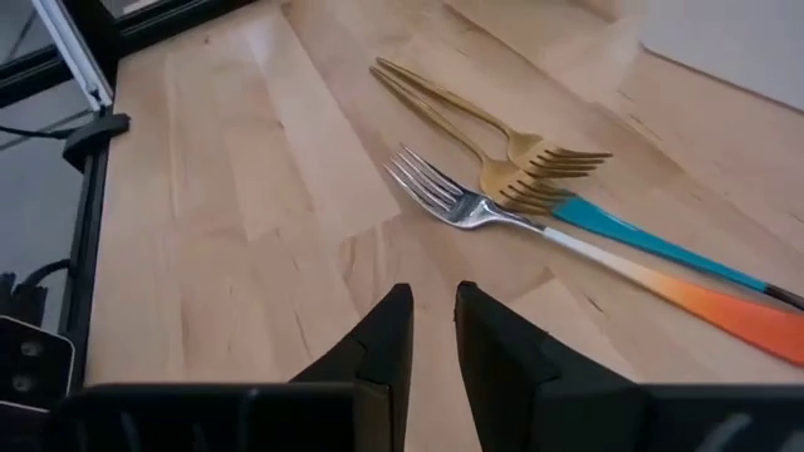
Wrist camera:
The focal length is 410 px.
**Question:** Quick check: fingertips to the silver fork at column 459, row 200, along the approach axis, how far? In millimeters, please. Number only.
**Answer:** 124

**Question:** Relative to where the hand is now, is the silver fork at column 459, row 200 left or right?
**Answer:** right

